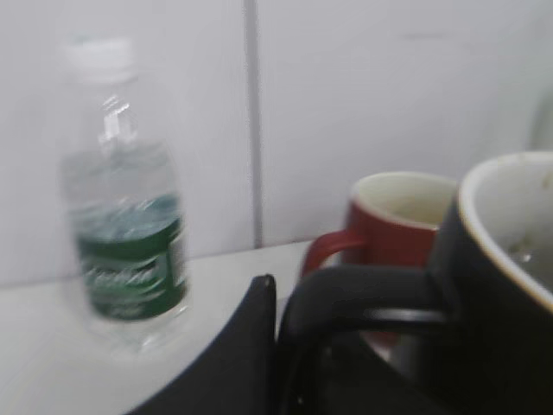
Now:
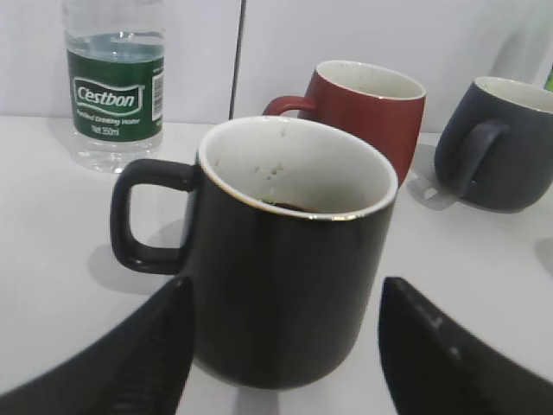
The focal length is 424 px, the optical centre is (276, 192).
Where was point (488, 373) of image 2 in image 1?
on the gripper
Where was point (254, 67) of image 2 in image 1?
[277, 185]
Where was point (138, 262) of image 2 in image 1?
out of view
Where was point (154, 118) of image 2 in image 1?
[177, 284]
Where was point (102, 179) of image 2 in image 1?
[128, 365]
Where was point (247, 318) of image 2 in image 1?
out of view
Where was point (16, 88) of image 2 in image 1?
[25, 259]
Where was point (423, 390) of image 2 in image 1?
on the gripper
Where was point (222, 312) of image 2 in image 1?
out of view
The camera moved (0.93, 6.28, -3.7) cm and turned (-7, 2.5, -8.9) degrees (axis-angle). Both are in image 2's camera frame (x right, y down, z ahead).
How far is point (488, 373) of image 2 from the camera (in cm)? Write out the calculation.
Match in image 1: it moves with the camera, so can't triangulate
Depth ≈ 7.3 cm
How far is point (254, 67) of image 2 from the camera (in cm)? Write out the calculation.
Match in image 1: (277, 185)
Lens distortion: small
With the camera's turn undone = (277, 185) rotated by (7, -2.5, 8.9) degrees = (264, 132)
Disparity in y = 132 - 67 = 65 px
Pixels from centre = 132 - 192 = -60 px
Depth = (focal length * move down - pixels from centre * move ahead) / disparity = (424 * 6.28 - (-60) * (-3.7)) / 65 = (2662.72 - 222) / 65 = 2440.72 / 65 = 37.5 cm
